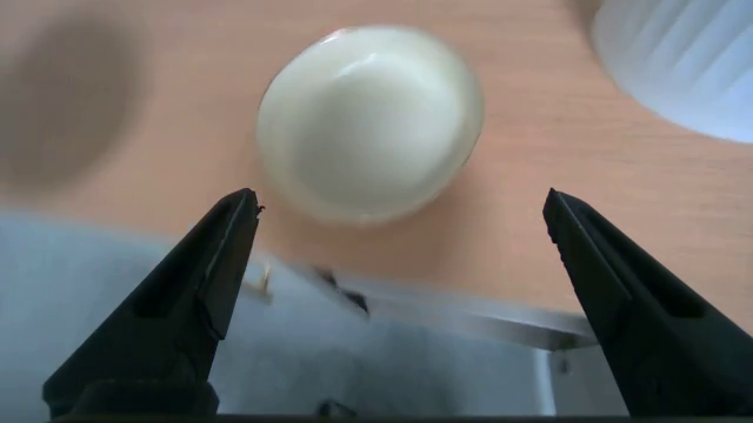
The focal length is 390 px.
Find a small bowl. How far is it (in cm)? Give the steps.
Position in the image: (371, 118)
Edge pixels: (289, 202), (445, 46)
Span in pixels = sqrt((445 - 289)^2 + (202 - 46)^2) = 221 px
True span: about 15.1 cm
Distance from the camera = focal length * true span / span in pixels = 390 * 15.1 / 221 = 26.6 cm
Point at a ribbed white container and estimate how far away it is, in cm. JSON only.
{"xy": [681, 59], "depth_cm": 21.0}
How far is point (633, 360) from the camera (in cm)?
8.1
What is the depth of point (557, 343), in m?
0.703
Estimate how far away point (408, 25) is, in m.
0.309
